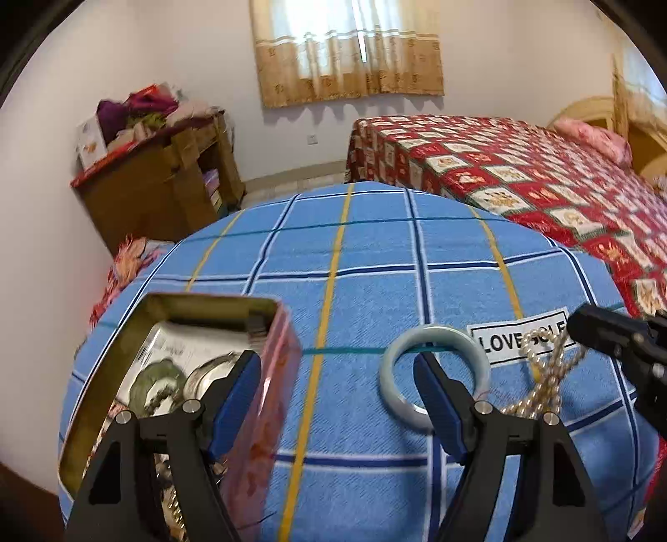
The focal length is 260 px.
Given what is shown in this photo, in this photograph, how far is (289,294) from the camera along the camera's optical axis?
21.8 cm

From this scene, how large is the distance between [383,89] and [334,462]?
2.128 meters

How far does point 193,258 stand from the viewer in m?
0.278

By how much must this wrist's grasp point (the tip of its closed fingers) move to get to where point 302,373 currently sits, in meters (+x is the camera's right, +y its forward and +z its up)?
(-0.023, 0.037, -0.024)

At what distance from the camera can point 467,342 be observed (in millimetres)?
150

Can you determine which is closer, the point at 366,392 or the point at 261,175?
the point at 366,392

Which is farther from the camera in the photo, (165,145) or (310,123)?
(310,123)

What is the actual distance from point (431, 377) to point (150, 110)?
1.616 m

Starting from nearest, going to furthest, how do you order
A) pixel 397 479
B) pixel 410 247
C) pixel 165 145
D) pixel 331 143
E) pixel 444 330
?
pixel 397 479, pixel 444 330, pixel 410 247, pixel 165 145, pixel 331 143

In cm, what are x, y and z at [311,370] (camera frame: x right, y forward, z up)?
(-1.7, 16.8, -5.6)

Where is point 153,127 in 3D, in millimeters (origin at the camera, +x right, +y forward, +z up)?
(-962, 891, 842)

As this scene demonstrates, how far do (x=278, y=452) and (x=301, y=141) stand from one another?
218.4cm

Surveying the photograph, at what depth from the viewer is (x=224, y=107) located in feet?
4.955

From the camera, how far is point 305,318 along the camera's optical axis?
0.199 m

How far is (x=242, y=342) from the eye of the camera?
185mm

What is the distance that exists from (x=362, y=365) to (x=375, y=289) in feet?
0.222

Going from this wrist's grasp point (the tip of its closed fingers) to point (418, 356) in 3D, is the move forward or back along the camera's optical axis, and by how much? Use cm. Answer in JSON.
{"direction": "back", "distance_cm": 2.5}

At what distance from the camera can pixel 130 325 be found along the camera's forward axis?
166 millimetres

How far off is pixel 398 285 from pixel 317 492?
16.3cm

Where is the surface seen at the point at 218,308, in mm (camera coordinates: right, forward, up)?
(-88, 178, -16)

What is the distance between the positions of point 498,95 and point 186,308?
111.42 inches

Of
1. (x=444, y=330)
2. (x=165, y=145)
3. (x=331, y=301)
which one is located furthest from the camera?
(x=165, y=145)

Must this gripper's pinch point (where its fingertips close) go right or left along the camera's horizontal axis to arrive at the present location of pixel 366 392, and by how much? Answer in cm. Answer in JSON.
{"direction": "right", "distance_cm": 1.9}

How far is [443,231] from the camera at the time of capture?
0.243 meters

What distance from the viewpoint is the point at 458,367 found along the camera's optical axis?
5.91 inches

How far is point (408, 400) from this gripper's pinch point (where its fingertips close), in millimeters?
56

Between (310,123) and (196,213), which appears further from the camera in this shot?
(310,123)
